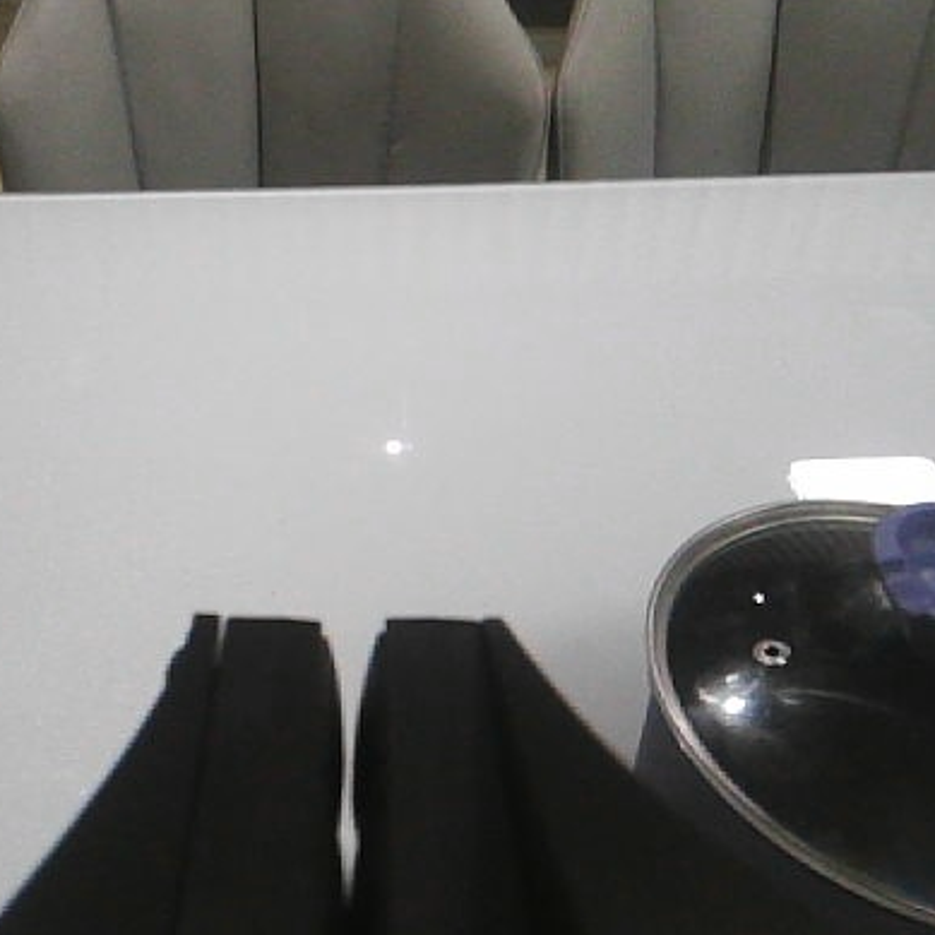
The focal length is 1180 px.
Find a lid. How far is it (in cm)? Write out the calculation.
Location: (885, 763)
Endpoints: (883, 508), (883, 902)
Apparent size = 902 − 508 = 394 px
Real size ≈ 11.1 cm
Distance from the camera = focal length × real size ÷ apparent size = 1180 × 11.1 ÷ 394 = 33.2 cm
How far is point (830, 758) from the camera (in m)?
0.34
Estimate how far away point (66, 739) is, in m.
0.45
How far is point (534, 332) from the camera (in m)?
0.70
